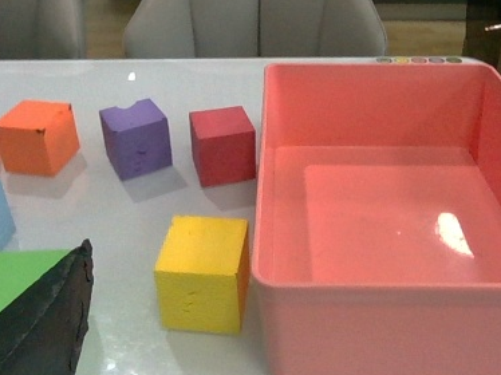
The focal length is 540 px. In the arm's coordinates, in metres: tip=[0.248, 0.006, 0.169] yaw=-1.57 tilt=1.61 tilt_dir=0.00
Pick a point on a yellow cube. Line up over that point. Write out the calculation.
Yellow cube: pixel (201, 267)
Where the gripper would land: below the picture
Error right in the picture ≈ -0.047 m
Error up in the picture ≈ 0.211 m
Picture right, in the arm's axes = (cos(yaw), sin(yaw)) = (cos(-1.57), sin(-1.57)) = (0.001, -1.000)
Picture up, in the arm's axes = (-sin(yaw), cos(yaw)) = (1.000, 0.001)
Move = error right × picture right + error up × picture up = -0.047 × (0.001, -1.000) + 0.211 × (1.000, 0.001) = (0.211, 0.047) m
Target = tip + move = (0.248, 0.006) + (0.211, 0.047) = (0.459, 0.053) m
Length of the move = √(0.211² + 0.047²) = 0.216 m
Lined up to begin with (within 0.02 m)? 0.216 ≥ 0.02, so no
